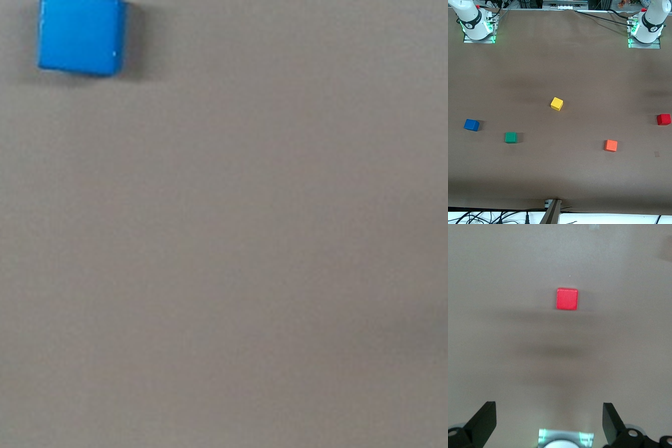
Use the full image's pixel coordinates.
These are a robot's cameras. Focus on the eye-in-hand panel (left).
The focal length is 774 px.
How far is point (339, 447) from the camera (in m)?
0.61
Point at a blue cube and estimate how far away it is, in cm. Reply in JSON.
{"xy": [80, 32], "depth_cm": 48.9}
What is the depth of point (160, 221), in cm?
56.8
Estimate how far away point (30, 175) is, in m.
0.56
